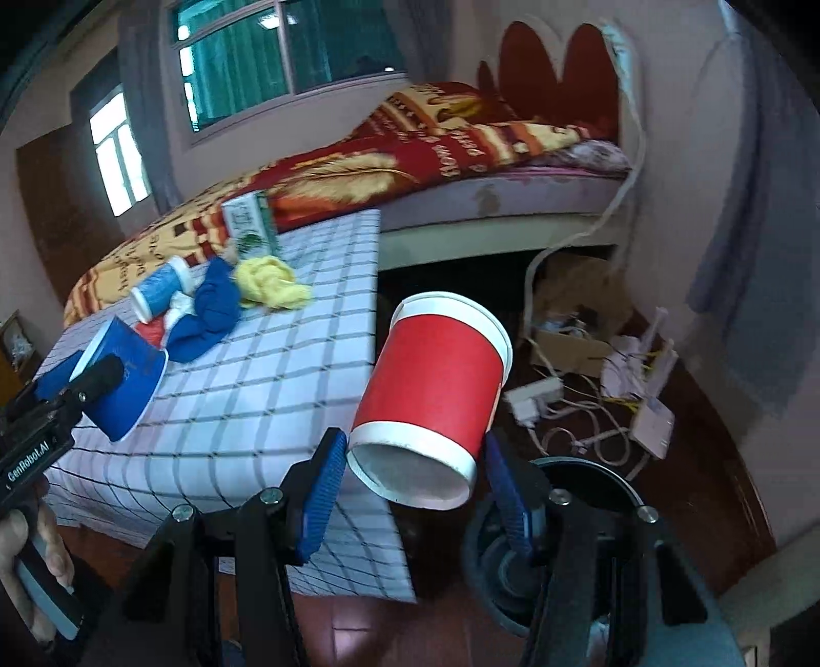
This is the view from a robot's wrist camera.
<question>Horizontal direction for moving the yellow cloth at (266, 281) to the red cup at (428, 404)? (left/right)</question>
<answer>Right</answer>
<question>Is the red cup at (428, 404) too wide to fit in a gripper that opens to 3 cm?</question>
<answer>Yep</answer>
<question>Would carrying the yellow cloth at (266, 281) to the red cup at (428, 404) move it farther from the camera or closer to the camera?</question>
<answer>Closer</answer>
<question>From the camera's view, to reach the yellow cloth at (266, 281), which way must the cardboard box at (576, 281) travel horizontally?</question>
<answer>Left</answer>
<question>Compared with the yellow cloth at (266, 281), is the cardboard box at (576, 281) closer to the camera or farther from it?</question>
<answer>Farther</answer>
